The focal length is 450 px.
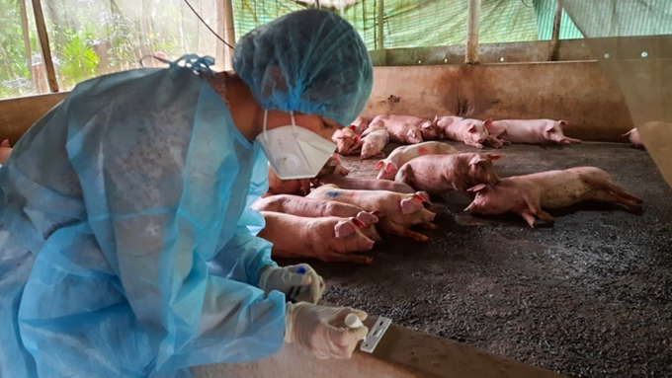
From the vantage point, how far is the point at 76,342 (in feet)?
4.56

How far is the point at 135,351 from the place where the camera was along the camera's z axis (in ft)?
4.69

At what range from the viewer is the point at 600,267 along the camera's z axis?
9.37 ft

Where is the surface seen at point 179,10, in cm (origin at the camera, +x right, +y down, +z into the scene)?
(-261, -298, 748)

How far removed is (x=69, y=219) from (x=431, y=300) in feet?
6.23

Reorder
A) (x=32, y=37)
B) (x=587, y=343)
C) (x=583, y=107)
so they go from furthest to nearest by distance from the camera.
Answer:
(x=583, y=107) > (x=32, y=37) > (x=587, y=343)

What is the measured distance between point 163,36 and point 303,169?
673cm

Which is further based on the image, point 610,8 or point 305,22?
point 610,8

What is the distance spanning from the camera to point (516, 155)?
5.96 meters

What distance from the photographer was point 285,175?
5.38ft

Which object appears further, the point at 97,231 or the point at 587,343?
the point at 587,343

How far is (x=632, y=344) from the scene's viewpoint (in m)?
2.10

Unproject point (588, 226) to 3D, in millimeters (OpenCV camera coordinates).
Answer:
(1982, 295, 3523)

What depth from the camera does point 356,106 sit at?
60.1 inches

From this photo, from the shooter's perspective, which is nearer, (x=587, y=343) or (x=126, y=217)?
(x=126, y=217)

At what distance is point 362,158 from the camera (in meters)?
6.38

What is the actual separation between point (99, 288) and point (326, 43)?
1.06m

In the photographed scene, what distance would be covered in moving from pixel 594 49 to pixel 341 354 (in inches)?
68.6

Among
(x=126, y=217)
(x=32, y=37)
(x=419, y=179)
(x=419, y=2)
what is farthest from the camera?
(x=419, y=2)

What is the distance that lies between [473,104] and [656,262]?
5175 millimetres

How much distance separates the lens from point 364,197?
12.3 feet

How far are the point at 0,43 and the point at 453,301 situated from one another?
20.1 feet

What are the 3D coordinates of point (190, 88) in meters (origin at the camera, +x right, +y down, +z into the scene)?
(-0.43, -0.30, 1.31)
